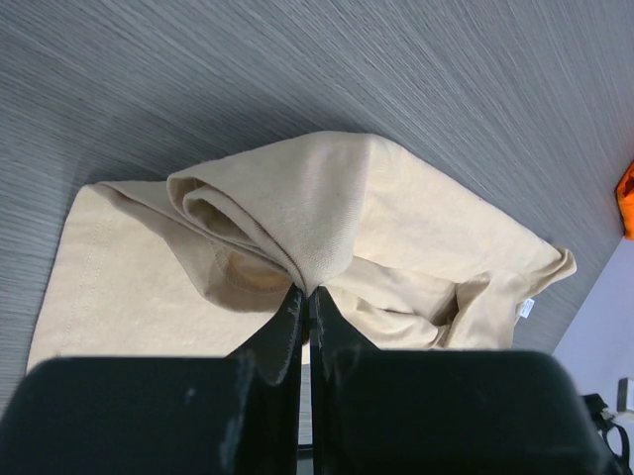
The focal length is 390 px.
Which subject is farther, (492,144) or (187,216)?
(492,144)

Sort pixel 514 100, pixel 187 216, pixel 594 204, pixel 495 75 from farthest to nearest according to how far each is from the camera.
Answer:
1. pixel 594 204
2. pixel 514 100
3. pixel 495 75
4. pixel 187 216

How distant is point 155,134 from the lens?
8.39 inches

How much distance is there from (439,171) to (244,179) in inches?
8.67

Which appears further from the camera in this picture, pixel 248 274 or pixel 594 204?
pixel 594 204

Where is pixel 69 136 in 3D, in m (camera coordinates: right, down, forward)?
(-0.123, -0.051, 0.191)

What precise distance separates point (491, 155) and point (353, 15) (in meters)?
0.228

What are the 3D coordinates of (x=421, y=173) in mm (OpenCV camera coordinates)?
(89, -57, 333)

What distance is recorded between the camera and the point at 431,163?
35.5 centimetres

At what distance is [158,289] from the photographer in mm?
249

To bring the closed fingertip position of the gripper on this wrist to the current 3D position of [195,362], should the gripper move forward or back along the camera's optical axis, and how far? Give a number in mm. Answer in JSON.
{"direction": "back", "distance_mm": 116}

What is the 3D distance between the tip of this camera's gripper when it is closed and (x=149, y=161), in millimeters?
129

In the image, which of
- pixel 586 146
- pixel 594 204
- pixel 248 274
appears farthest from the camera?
pixel 594 204

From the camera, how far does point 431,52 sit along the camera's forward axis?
30.5cm

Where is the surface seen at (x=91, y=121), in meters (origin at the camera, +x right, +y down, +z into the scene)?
(-0.114, -0.060, 0.194)

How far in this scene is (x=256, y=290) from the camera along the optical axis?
242mm

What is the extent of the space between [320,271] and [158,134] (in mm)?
126

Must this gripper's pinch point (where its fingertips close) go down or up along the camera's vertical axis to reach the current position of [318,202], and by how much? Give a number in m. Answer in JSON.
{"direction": "up", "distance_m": 0.037}

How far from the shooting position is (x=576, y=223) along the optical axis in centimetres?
61.0

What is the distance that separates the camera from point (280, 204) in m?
0.177

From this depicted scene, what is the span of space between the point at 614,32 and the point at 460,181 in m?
0.290

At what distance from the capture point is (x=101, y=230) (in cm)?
21.5

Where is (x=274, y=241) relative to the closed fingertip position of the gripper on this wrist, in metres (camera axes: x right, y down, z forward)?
(-0.015, -0.017, 0.015)

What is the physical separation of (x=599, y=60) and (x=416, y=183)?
1.085 ft

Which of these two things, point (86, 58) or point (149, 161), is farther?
point (149, 161)

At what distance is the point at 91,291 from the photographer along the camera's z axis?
0.225m

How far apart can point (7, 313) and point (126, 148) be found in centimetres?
10.8
